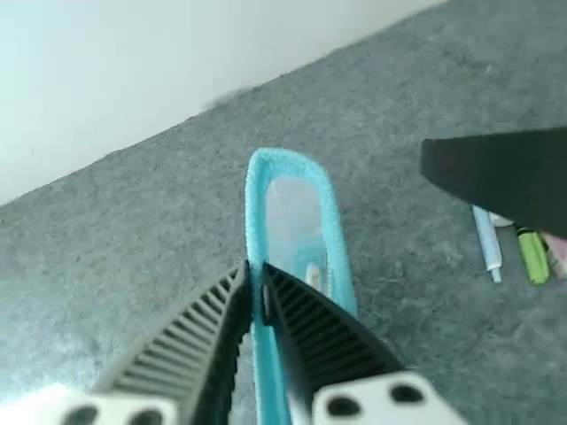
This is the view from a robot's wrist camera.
Between the green marker at pixel (x=533, y=254) and the spot at (x=408, y=99), the one that comes first in depth is the green marker at pixel (x=533, y=254).
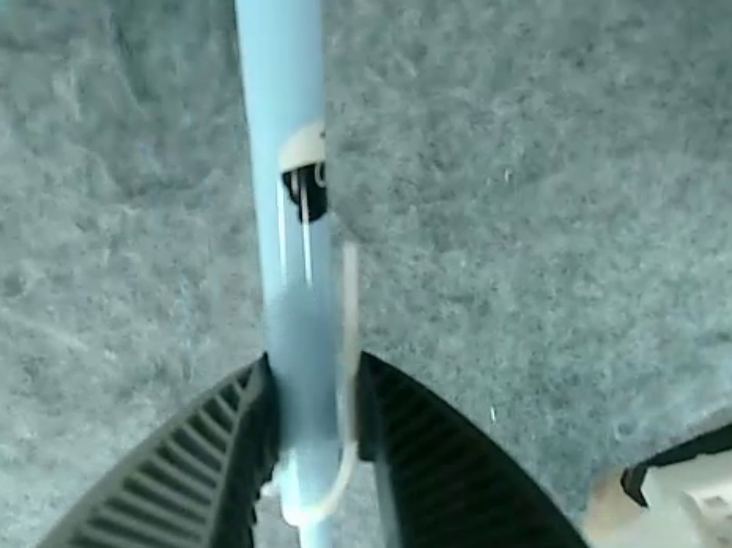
Between the spot at (x=513, y=410) and the light blue pen at pixel (x=280, y=147), the one that comes first in depth is the light blue pen at pixel (x=280, y=147).
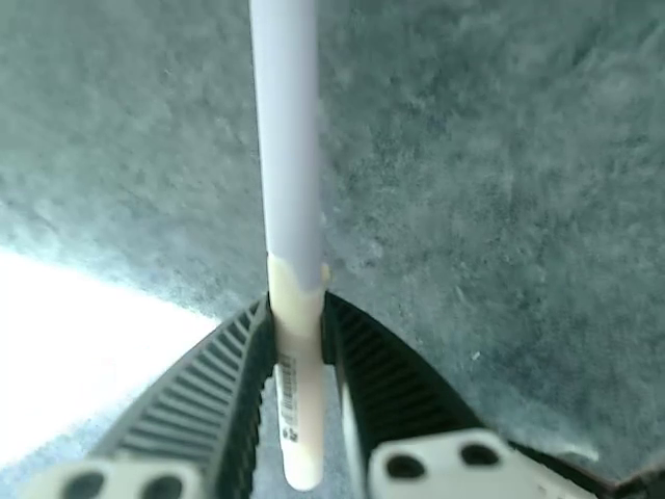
Between the pen at pixel (x=287, y=135) and the spot at (x=444, y=216), the one that comes first in depth is the pen at pixel (x=287, y=135).
